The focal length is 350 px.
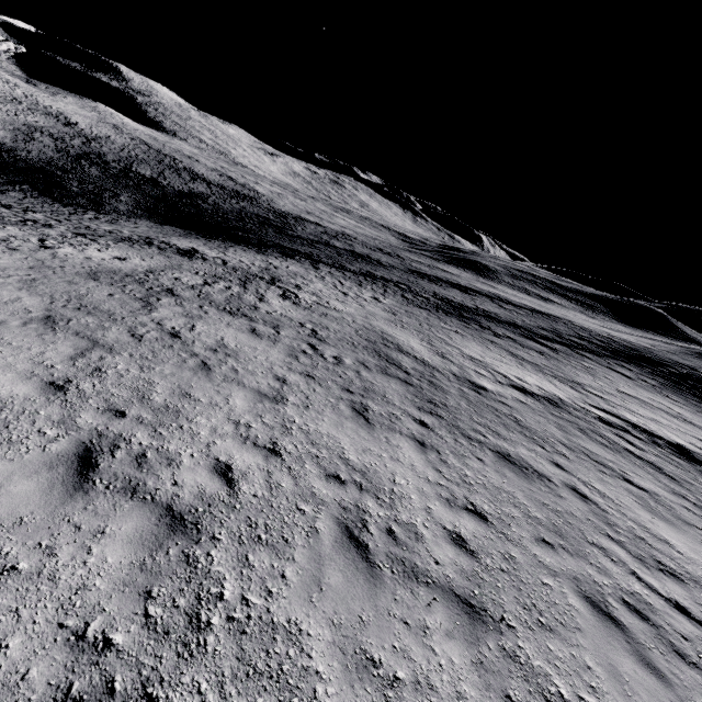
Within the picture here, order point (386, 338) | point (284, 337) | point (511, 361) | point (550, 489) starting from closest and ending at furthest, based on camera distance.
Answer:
point (550, 489)
point (284, 337)
point (386, 338)
point (511, 361)

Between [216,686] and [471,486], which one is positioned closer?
[216,686]

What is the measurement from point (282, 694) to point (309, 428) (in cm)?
480

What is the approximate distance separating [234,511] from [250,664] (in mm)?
1938

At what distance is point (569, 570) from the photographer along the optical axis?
6121mm

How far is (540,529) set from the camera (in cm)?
698

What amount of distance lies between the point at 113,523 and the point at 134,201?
66.4 meters

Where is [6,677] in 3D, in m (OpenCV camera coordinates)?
(-2.82, 2.66, 2.87)

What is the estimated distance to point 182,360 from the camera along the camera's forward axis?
9102 mm

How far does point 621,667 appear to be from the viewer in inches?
185

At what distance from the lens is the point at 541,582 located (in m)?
5.65

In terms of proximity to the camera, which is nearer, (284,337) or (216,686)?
(216,686)

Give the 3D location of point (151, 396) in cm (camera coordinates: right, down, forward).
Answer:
(-406, 93, 716)

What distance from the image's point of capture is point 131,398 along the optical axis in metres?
6.88

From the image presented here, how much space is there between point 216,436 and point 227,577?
9.37 feet

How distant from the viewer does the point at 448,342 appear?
21984 millimetres

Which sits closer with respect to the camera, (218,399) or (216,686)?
(216,686)

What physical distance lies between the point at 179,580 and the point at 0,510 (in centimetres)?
227

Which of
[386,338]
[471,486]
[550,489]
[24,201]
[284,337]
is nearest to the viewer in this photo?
[471,486]

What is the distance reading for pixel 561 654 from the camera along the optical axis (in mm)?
4602

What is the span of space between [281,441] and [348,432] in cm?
174

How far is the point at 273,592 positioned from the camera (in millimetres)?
4176

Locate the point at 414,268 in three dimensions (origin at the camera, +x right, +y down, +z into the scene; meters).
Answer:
(10.84, -14.24, 60.34)
